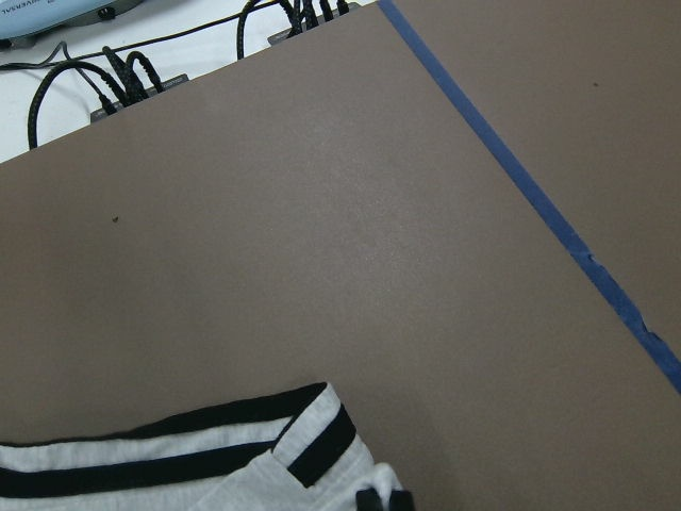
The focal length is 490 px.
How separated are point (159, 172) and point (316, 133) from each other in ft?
0.325

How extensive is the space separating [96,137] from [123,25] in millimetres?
269

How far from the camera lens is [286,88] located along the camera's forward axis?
31.9 centimetres

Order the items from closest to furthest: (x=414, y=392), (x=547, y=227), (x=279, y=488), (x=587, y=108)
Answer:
(x=279, y=488)
(x=414, y=392)
(x=547, y=227)
(x=587, y=108)

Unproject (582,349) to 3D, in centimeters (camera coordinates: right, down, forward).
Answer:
(11.3, 4.5, 23.1)

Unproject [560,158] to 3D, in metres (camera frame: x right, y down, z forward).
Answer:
(0.123, -0.054, 0.277)

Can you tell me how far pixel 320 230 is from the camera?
272 mm

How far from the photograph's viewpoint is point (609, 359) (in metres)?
0.228

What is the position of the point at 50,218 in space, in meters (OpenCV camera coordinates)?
(-0.173, -0.021, 0.292)

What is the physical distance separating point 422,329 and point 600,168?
136mm

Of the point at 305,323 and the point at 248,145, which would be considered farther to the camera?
the point at 248,145

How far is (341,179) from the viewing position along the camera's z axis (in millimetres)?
285

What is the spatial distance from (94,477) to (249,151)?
0.190 metres

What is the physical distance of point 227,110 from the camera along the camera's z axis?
12.46 inches

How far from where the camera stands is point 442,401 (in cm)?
22.7

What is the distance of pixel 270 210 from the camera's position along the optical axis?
281 mm

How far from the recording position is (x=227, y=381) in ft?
0.787

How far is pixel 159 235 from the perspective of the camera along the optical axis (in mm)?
280

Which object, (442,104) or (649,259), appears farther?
(442,104)

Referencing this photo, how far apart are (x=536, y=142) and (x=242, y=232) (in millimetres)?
176

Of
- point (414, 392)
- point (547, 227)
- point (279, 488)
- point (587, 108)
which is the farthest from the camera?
point (587, 108)

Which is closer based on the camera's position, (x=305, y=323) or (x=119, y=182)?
(x=305, y=323)

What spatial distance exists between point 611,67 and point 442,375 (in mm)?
220
